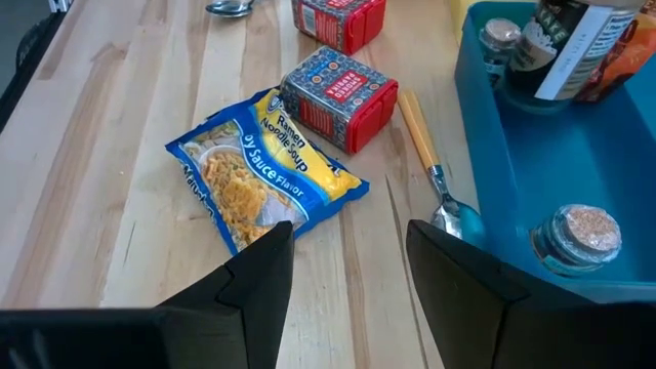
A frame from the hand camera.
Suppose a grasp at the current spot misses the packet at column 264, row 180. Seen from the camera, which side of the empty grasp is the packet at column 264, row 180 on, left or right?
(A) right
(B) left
(B) left
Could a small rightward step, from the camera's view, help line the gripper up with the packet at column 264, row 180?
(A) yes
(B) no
(B) no
